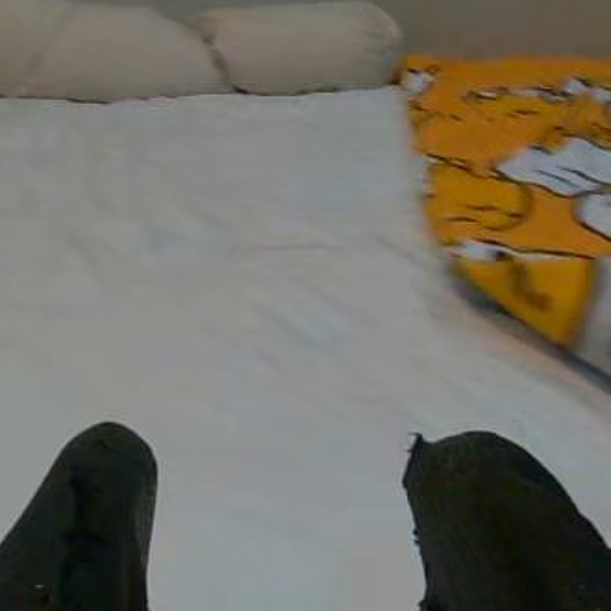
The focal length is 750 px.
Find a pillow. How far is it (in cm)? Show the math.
Location: (297, 47)
Opposite edges: (215, 54), (400, 41)
Size in the image = √((400 - 215)² + (54 - 41)²) = 185 px
Real size ≈ 25.8 cm
Distance from the camera = focal length · real size / size in the image = 750 · 25.8 / 185 = 104.6 cm
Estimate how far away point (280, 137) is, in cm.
86.6
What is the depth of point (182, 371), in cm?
48.0
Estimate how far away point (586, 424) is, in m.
0.408
